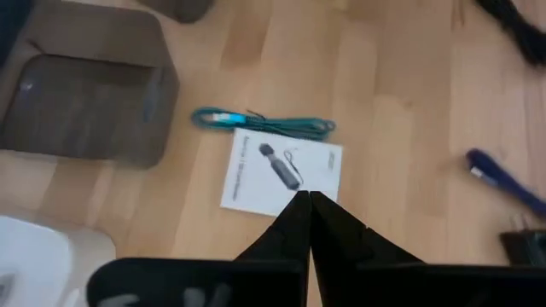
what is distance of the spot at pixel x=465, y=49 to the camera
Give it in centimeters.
It's roughly 35.4cm from the lens.
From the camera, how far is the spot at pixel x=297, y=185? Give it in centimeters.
It's 28.1cm away.
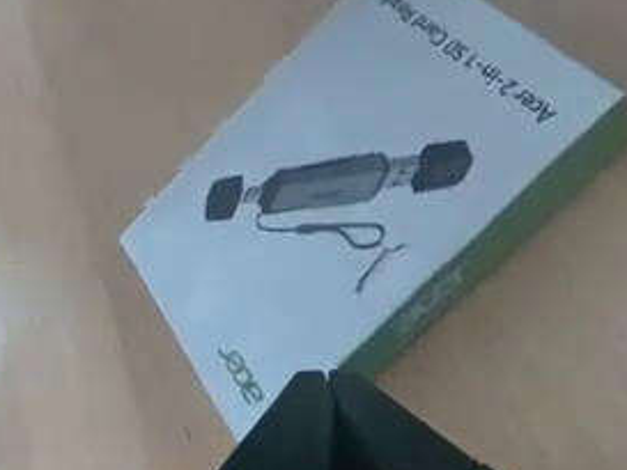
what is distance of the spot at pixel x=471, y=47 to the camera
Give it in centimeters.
It's roughly 18.1cm from the lens.
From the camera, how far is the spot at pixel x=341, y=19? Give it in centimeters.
It's 20.5cm away.
